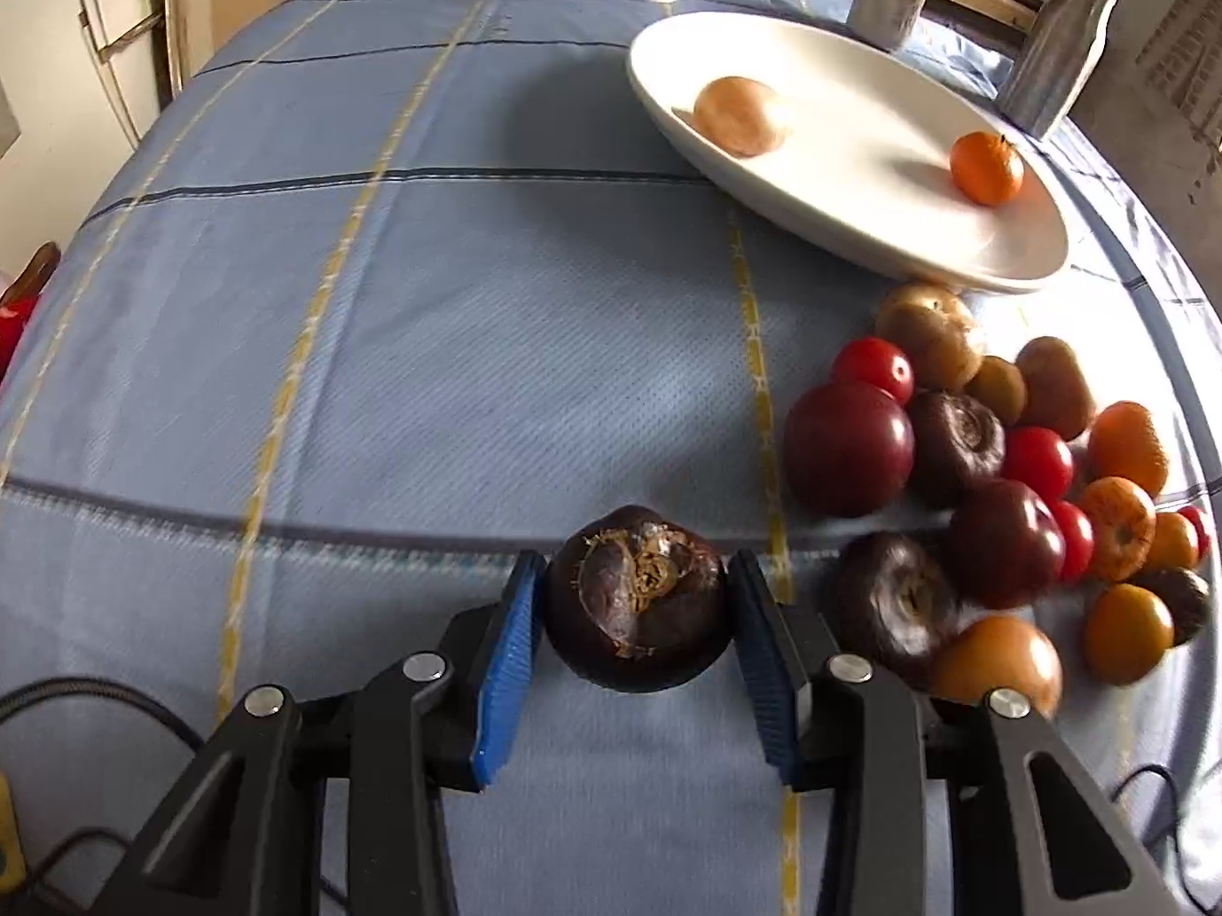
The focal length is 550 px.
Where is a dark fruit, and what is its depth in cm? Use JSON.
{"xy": [635, 605], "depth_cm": 10.3}
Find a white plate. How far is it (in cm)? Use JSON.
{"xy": [862, 180], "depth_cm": 23.8}
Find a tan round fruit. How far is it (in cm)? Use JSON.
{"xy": [926, 320], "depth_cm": 16.4}
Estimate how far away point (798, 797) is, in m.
0.117
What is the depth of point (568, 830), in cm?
10.9
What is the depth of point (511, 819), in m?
0.108
